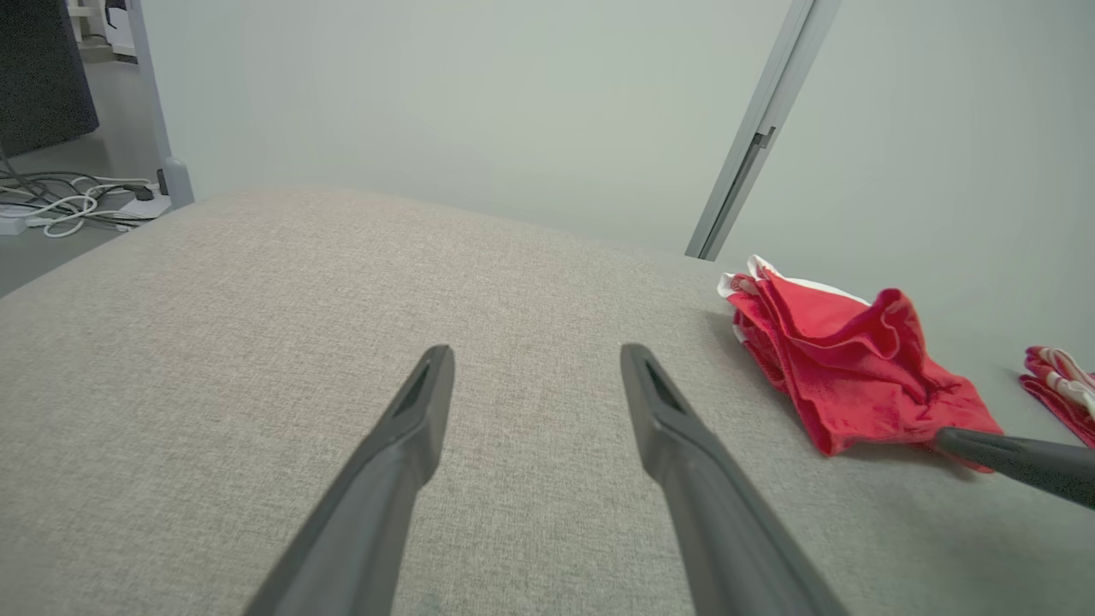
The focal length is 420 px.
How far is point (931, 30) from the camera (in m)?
0.60
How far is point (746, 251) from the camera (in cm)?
82.4
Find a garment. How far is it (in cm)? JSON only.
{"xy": [846, 367], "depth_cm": 25.5}
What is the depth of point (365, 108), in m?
0.71
